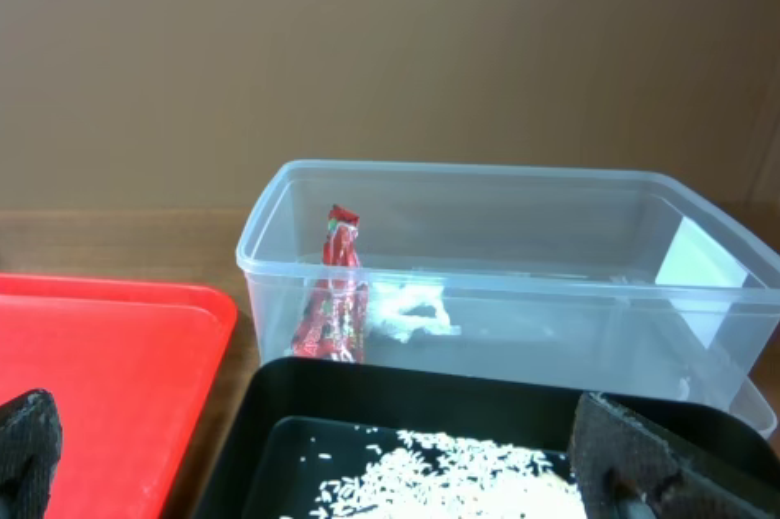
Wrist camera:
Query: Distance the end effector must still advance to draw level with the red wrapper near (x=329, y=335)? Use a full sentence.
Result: The axial distance from the jaws to the red wrapper near (x=329, y=335) is 0.191 m.
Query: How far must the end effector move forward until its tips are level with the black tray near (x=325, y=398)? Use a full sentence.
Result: The approach depth from the fingertips to the black tray near (x=325, y=398) is about 0.183 m.
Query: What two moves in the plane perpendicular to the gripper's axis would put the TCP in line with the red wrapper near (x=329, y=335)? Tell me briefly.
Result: It's 0.007 m right and 0.123 m down.
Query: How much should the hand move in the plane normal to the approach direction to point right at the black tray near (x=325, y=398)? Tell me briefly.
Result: Shift 0.006 m right and 0.165 m down.
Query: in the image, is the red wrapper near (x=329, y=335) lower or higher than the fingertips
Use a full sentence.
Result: The red wrapper near (x=329, y=335) is higher in the image.
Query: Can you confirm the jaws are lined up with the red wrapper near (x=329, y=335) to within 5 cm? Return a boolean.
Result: False
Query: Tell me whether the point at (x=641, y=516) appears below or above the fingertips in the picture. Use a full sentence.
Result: In the picture, the point at (x=641, y=516) is below the fingertips.
